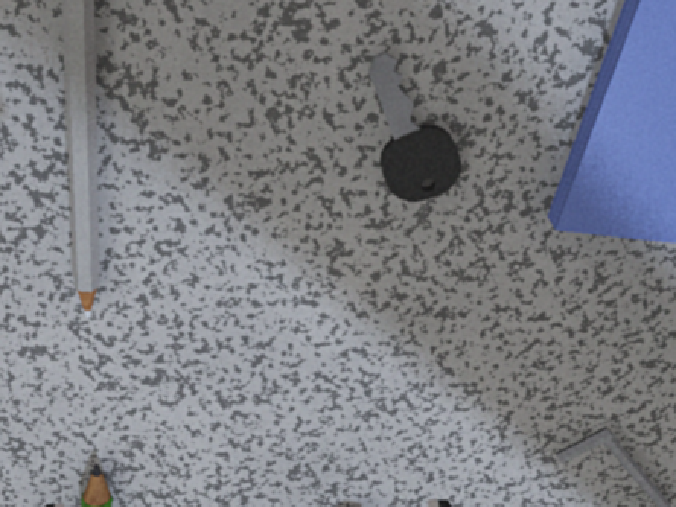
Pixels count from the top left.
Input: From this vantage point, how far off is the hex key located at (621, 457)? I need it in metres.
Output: About 0.28 metres.
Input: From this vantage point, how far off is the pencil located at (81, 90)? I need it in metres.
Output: About 0.19 metres.
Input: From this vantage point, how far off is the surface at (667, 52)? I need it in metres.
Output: About 0.20 metres.
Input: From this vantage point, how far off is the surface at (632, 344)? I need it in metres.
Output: About 0.26 metres.
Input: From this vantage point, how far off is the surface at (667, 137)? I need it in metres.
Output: About 0.21 metres.
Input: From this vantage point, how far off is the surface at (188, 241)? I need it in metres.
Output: About 0.22 metres.
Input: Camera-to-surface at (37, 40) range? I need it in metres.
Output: About 0.19 metres.
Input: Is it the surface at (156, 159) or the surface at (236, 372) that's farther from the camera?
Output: The surface at (236, 372).
